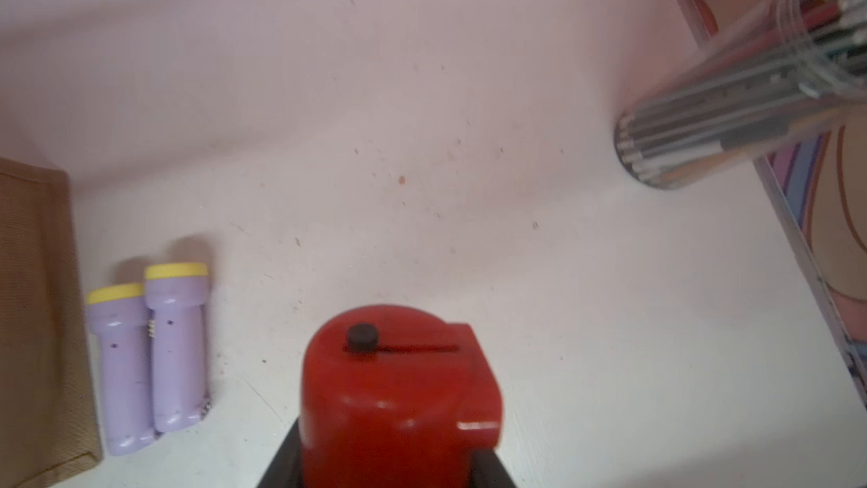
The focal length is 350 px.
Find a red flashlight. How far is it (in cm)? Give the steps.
Location: (385, 386)
Edges: (299, 425), (502, 425)
Apparent span = 502 - 299 = 203 px
Real span ~ 4.0 cm
Distance = focal length * real span / apparent span = 350 * 4.0 / 203 = 6.9 cm
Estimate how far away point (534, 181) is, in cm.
32.6
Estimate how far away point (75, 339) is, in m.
0.305
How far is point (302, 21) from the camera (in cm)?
36.2
